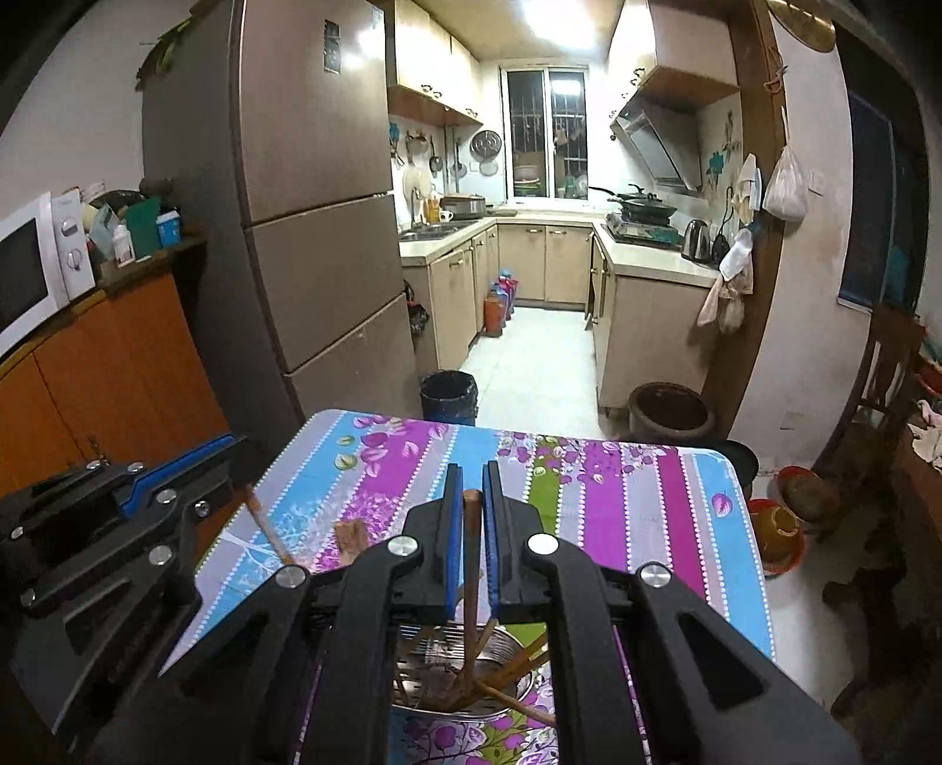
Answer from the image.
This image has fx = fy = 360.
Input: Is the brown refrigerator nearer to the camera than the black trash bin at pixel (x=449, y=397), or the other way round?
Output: The brown refrigerator.
